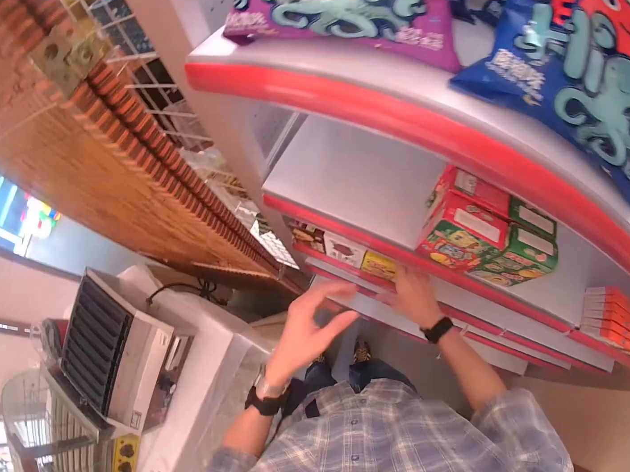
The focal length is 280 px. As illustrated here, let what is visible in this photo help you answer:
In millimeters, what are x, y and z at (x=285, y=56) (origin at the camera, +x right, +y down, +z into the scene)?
(-24, -147, 190)

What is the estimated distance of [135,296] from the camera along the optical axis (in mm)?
641

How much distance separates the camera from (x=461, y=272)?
0.399 m

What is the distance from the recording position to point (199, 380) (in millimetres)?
618

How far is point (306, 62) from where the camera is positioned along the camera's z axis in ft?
0.606

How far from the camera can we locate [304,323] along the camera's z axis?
344 mm

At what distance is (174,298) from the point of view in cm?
67.8

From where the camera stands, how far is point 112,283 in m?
0.707

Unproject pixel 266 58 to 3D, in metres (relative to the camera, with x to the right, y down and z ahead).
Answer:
(-0.040, -0.149, 0.192)

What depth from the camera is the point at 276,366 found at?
34.7 centimetres

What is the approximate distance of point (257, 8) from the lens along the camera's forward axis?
0.149m

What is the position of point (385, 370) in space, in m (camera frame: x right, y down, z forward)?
(0.205, 0.391, 0.712)
